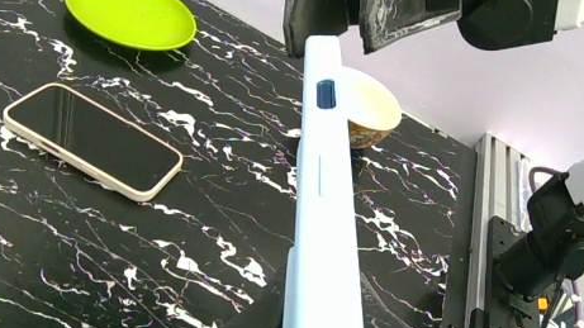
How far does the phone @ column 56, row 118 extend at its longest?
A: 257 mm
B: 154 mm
B: 154 mm
